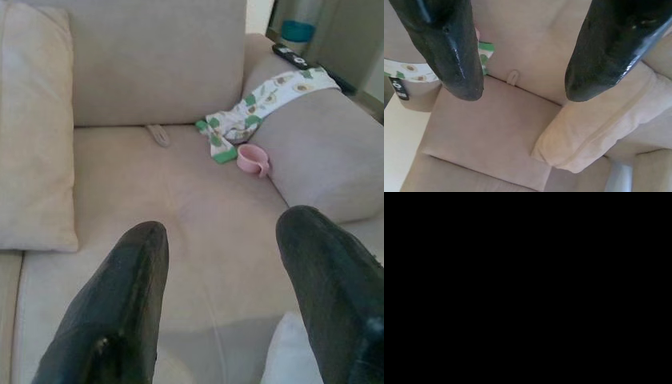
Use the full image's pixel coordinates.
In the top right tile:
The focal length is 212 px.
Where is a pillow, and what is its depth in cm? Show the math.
Location: (599, 123)
Edges: (541, 160), (660, 75)
Span in the image = √((660 - 541)² + (160 - 75)²) = 146 px
Physical span ≈ 53.3 cm
Depth = focal length × physical span / span in the image = 212 × 53.3 / 146 = 77.4 cm
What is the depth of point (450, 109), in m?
0.881
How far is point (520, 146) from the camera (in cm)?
93.2
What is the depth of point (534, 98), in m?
0.964
